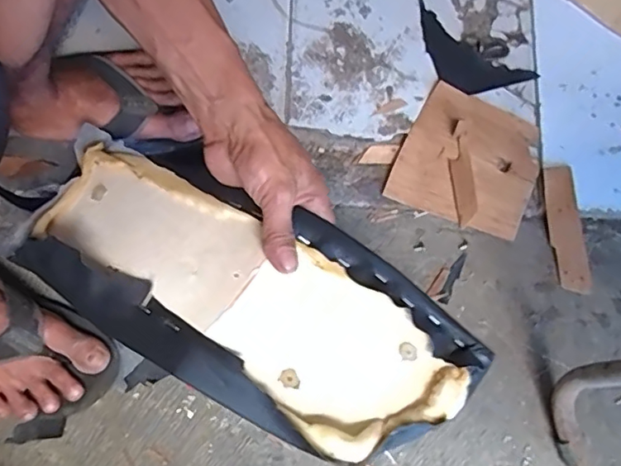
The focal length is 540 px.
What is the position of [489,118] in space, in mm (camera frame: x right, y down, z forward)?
(209, -133, 631)

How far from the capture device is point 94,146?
524 mm

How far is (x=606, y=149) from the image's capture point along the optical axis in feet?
2.083

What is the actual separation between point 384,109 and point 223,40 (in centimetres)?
28.4

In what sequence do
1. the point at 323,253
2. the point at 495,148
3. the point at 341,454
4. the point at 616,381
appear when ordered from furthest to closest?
the point at 495,148 → the point at 616,381 → the point at 323,253 → the point at 341,454

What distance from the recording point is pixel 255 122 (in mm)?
391

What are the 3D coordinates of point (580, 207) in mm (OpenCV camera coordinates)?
(311, -29, 623)

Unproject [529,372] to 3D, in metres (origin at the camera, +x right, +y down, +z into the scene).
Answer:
(0.237, 0.151, 0.585)

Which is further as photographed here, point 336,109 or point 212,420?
point 336,109

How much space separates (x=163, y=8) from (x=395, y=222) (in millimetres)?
341

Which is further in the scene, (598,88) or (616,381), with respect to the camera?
(598,88)

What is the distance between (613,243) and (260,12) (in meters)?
0.495

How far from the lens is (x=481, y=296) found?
23.60 inches

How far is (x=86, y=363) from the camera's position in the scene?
0.538 meters

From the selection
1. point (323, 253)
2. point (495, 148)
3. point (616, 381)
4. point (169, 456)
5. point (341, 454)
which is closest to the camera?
point (341, 454)

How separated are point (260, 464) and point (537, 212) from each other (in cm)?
41.3

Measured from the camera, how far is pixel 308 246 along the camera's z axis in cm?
41.9

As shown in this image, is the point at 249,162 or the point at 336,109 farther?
the point at 336,109

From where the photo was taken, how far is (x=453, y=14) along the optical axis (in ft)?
2.172

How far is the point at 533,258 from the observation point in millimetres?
612

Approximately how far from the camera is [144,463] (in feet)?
1.784

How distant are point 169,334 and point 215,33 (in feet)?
0.732

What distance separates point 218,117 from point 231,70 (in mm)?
35
